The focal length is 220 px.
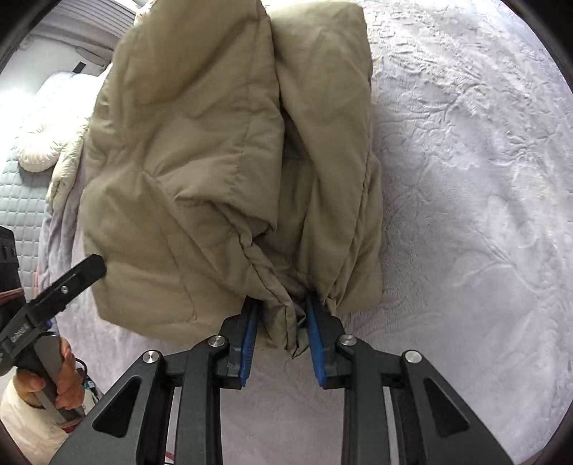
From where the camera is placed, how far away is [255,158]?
8.9 centimetres

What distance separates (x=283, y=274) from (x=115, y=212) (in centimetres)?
10.9

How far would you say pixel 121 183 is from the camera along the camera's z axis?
0.338ft

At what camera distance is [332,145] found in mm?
90

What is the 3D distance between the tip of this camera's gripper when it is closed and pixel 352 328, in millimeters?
52

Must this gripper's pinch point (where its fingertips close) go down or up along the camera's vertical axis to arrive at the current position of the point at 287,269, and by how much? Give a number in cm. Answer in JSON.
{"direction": "up", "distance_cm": 2.4}

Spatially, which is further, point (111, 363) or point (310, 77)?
point (111, 363)

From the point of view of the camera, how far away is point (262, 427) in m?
0.153

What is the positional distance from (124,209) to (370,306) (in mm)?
161

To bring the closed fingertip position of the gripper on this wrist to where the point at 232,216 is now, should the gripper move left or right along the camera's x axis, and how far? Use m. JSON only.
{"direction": "left", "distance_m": 0.021}

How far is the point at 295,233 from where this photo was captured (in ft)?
0.360

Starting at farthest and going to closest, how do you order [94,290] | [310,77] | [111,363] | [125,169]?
[111,363] → [94,290] → [125,169] → [310,77]

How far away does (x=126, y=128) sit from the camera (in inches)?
3.60

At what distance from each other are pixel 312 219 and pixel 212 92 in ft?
0.261

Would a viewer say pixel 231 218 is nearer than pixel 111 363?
Yes

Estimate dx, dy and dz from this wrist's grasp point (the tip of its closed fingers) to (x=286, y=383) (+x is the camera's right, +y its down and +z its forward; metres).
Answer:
(0.004, 0.074, 0.022)

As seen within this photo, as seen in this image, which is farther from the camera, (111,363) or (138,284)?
(111,363)

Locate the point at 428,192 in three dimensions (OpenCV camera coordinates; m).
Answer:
(0.102, -0.036, 0.126)

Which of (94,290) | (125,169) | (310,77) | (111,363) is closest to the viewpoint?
(310,77)

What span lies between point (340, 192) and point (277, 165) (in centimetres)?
3.1

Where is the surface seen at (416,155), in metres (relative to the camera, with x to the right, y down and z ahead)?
(0.099, -0.065, 0.129)

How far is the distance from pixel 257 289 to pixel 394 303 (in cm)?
9.2

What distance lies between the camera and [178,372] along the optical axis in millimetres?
65

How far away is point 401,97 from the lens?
0.132 metres

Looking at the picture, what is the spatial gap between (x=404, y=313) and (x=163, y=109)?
7.43 inches

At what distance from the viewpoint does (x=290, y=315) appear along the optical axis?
0.102m

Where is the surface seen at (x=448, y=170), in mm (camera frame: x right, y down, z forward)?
(121, -53, 118)
